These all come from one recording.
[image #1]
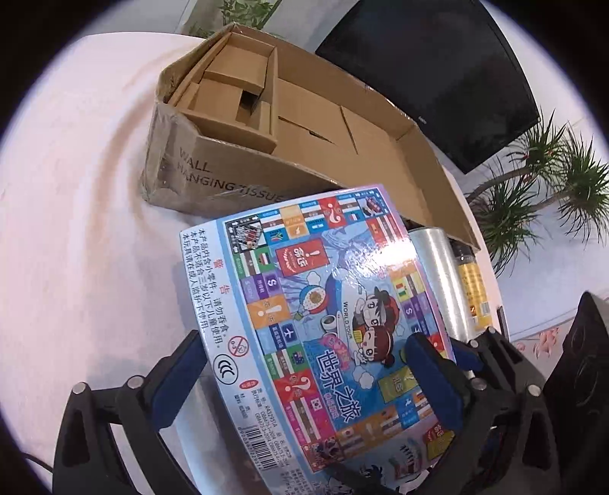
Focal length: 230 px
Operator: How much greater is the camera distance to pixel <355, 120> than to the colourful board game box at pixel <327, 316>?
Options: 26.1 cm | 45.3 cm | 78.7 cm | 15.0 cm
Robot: 26.1 cm
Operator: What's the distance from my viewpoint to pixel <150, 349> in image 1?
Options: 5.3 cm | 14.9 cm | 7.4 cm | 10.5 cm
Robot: 10.5 cm
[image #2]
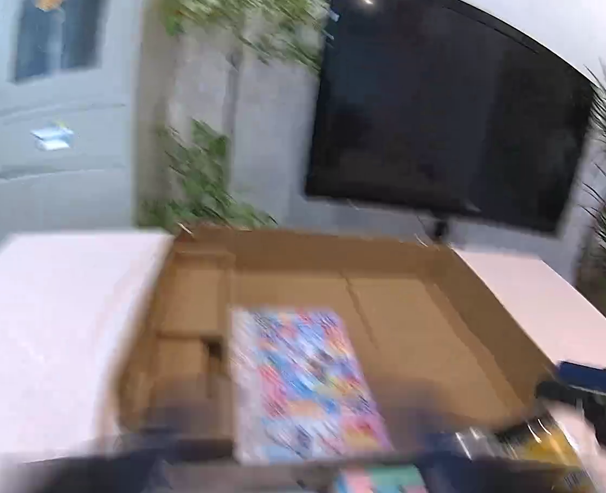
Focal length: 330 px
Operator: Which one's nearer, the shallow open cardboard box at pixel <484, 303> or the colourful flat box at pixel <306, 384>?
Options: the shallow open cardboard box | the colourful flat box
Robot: the colourful flat box
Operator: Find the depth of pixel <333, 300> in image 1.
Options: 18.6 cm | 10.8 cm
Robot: 10.8 cm
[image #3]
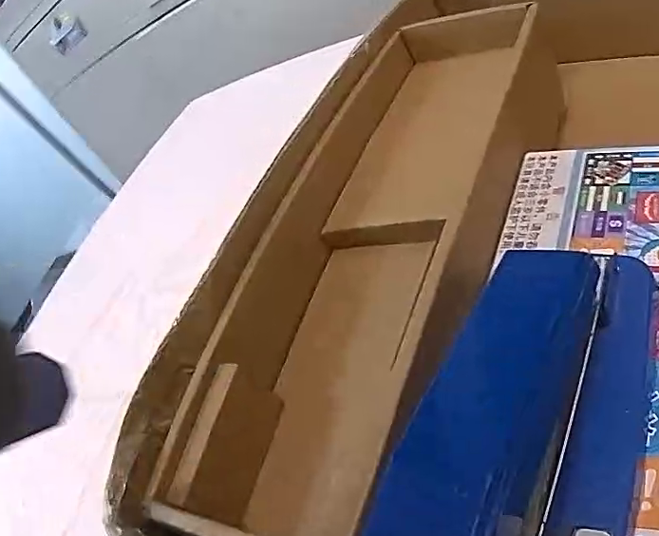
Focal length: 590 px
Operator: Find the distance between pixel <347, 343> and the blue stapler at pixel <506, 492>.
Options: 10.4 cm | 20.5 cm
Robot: 10.4 cm
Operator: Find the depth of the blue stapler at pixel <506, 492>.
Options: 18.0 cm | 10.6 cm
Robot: 10.6 cm
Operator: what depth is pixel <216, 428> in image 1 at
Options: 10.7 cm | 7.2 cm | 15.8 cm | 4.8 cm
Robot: 10.7 cm
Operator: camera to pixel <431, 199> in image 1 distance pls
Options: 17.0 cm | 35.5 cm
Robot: 35.5 cm
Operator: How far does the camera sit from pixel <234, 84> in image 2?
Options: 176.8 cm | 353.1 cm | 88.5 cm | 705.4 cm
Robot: 88.5 cm
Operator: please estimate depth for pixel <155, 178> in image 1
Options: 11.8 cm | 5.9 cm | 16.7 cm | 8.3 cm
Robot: 11.8 cm
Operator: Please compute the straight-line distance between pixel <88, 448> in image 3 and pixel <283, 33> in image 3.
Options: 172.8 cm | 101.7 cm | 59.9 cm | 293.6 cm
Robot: 59.9 cm
